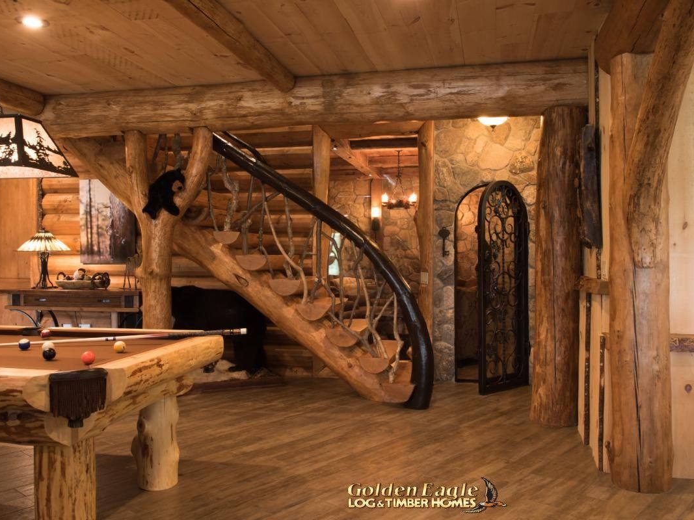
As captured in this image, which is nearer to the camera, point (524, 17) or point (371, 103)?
point (524, 17)

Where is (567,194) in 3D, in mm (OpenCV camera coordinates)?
(1687, -500, 4618)

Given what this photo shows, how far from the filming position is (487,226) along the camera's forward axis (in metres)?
6.98

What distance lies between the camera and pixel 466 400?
5632mm

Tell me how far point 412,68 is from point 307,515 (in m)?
3.47

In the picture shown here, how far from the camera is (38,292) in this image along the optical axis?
21.7ft

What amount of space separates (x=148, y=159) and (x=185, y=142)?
19.4 inches

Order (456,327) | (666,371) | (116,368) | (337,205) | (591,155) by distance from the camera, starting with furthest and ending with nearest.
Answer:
1. (337,205)
2. (456,327)
3. (591,155)
4. (666,371)
5. (116,368)

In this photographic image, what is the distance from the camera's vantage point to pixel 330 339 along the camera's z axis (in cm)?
553

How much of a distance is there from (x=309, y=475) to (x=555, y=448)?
1744 mm

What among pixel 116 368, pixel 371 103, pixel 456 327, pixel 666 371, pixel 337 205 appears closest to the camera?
pixel 116 368

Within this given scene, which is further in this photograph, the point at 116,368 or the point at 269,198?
the point at 269,198

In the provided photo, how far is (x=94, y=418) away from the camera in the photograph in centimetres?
252

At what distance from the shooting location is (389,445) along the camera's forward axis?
420cm

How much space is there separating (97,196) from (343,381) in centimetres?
383

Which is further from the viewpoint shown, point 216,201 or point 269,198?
point 216,201

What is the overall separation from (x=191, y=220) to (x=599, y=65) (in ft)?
12.6

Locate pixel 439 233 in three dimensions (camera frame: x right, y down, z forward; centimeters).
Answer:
(100, -29, 656)

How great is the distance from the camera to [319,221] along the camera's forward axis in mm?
5562

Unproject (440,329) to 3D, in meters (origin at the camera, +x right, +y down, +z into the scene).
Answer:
(1.02, 0.75, 6.57)

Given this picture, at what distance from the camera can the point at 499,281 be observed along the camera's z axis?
6938mm

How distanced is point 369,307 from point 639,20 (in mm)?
3096

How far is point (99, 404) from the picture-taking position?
2.35 meters
